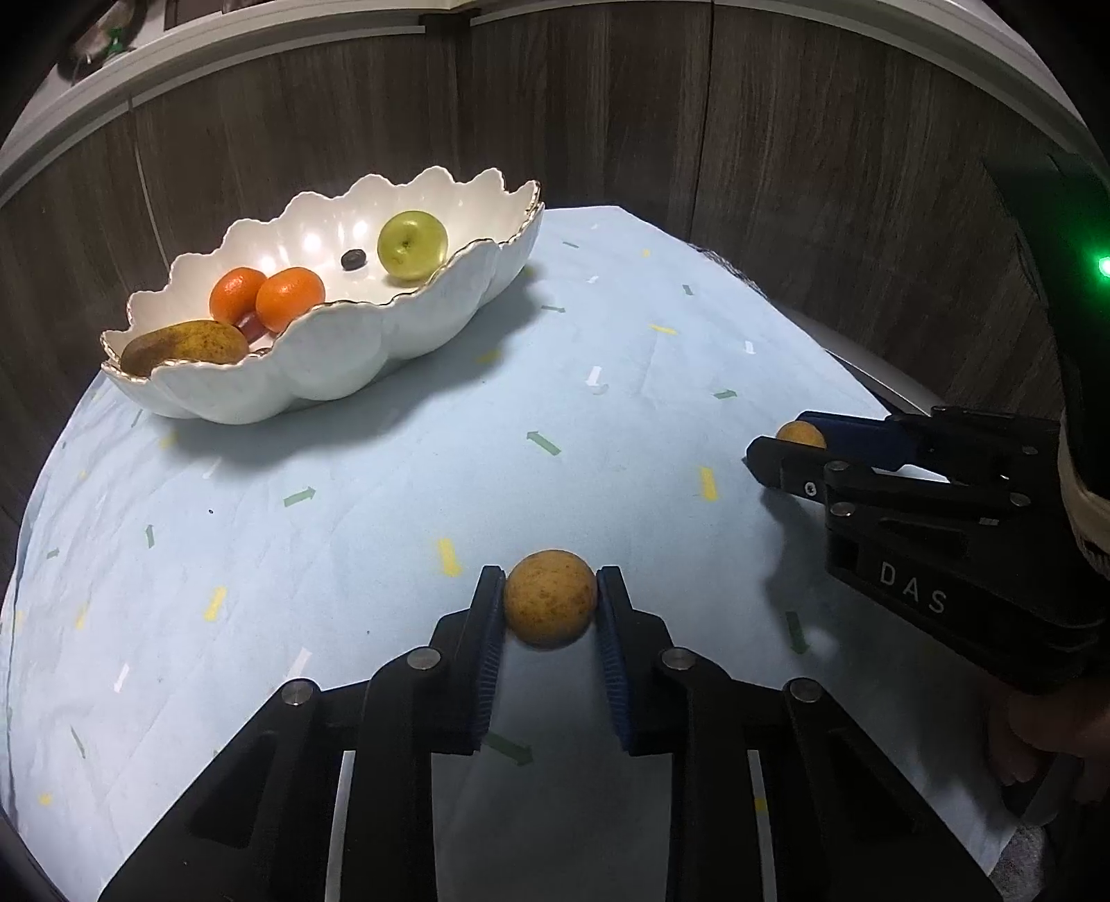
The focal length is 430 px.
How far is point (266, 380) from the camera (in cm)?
13.0
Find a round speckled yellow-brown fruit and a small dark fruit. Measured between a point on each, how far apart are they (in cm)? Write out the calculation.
Round speckled yellow-brown fruit: at (549, 600), depth ≈ 10.5 cm
Small dark fruit: at (354, 258), depth ≈ 27.6 cm
Offset across the image ≈ 24.8 cm
Depth offset = 27.6 - 10.5 = 17.1 cm
Total distance = √(offset across the image² + depth offset²) = √(24.8² + 17.1²) = 30.1 cm
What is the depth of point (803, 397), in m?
0.19
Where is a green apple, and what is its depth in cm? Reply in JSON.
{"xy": [412, 245], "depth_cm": 23.0}
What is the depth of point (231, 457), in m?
0.17
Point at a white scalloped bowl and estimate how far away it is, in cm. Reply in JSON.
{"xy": [333, 361], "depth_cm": 13.7}
